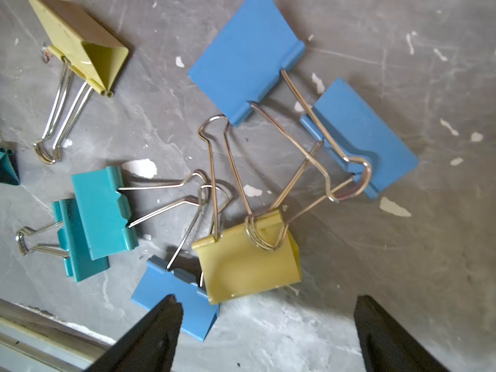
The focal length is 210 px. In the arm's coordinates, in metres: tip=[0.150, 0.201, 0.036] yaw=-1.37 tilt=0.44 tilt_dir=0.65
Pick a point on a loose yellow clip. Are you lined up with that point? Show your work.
Loose yellow clip: at (246, 262)
Where the gripper would land: (269, 293)
Offset right in the picture ~ -0.013 m
Offset up in the picture ~ 0.013 m
Picture right, in the arm's axes = (cos(yaw), sin(yaw)) = (cos(-1.37), sin(-1.37)) = (0.199, -0.980)
Picture up, in the arm's axes = (-sin(yaw), cos(yaw)) = (0.980, 0.199)
Move = offset right * picture right + offset up * picture up = -0.013 * (0.199, -0.980) + 0.013 * (0.980, 0.199) = (0.010, 0.015) m
Goal = tip + move = (0.150, 0.201) + (0.010, 0.015) = (0.160, 0.216) m
Length of the move = sqrt(0.010**2 + 0.015**2) = 0.018 m
Lined up (within 0.02 m)? 0.018 < 0.02, so yes
